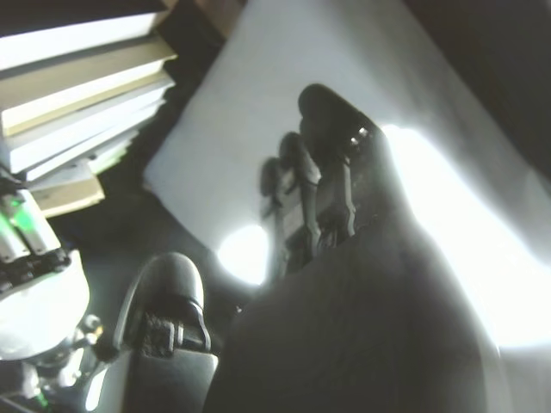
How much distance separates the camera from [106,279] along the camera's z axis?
64.3 centimetres

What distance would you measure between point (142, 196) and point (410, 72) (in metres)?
0.564

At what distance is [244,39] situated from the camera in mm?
323

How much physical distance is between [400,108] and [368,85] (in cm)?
4.4

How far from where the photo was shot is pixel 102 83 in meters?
0.224

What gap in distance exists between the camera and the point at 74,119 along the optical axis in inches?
8.53

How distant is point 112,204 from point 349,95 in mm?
536

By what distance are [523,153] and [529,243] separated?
0.444 ft

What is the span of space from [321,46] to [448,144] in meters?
0.181

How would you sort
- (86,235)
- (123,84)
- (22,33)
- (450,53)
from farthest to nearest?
(86,235)
(450,53)
(123,84)
(22,33)

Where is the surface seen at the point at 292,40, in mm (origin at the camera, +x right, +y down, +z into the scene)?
(-3, -190, 299)

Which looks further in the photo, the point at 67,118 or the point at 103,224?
the point at 103,224

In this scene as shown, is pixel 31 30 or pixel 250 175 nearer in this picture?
pixel 31 30

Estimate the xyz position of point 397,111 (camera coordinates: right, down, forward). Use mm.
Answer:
(112, -118, 310)

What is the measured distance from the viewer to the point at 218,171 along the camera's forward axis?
1.540 feet

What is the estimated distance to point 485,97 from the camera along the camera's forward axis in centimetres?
37.6

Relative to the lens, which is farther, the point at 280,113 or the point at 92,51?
the point at 280,113

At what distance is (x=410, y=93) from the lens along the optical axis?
30.7 cm

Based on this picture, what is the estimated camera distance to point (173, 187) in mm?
553

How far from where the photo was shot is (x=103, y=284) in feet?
2.109

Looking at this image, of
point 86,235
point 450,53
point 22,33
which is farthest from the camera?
point 86,235

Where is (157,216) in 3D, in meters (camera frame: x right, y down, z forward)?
(-0.314, -0.007, 0.647)
